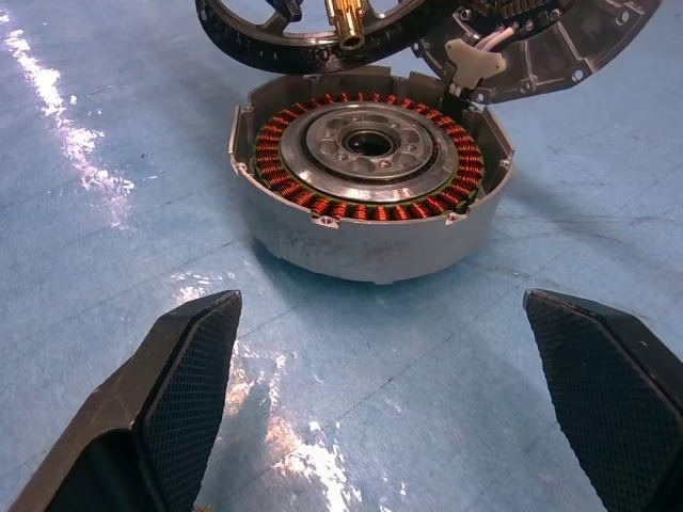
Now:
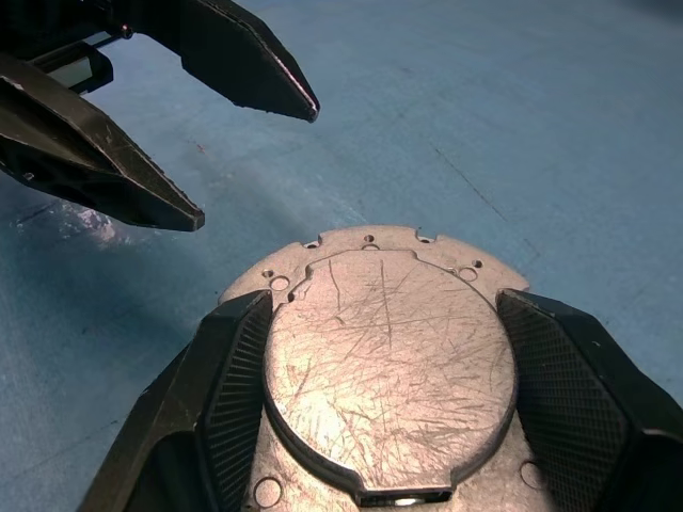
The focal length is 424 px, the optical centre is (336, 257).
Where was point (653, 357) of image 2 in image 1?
[588, 179]
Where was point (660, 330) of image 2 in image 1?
[596, 163]
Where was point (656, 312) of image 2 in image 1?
[595, 153]
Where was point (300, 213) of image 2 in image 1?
hidden
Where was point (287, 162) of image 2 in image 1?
hidden
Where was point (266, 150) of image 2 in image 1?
hidden
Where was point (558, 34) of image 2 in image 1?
out of view
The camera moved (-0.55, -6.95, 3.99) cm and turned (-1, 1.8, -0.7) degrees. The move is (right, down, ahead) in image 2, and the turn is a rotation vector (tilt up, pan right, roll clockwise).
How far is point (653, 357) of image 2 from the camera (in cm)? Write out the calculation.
Same point in image 1: (588, 179)
Lens distortion: small
With the camera's turn undone = (588, 179) rotated by (1, -1.8, 0.7) degrees = (572, 176)
Parallax in y = 176 - 357 = -181 px
Pixels from centre = 176 - 257 = -81 px
Depth = (focal length * move down - pixels from centre * move ahead) / parallax = (424 * (-6.95) - (-81) * 3.99) / (-181) = (-2946.8 - (-323.19)) / (-181) = -2623.61 / (-181) = 14.5 cm
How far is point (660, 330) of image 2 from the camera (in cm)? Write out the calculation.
Same point in image 1: (596, 163)
Lens distortion: small
With the camera's turn undone = (596, 163) rotated by (1, -1.8, 0.7) degrees = (580, 160)
Parallax in y = 160 - 330 = -170 px
Pixels from centre = 160 - 257 = -97 px
Depth = (focal length * move down - pixels from centre * move ahead) / parallax = (424 * (-6.95) - (-97) * 3.99) / (-170) = (-2946.8 - (-387.03)) / (-170) = -2559.77 / (-170) = 15.1 cm
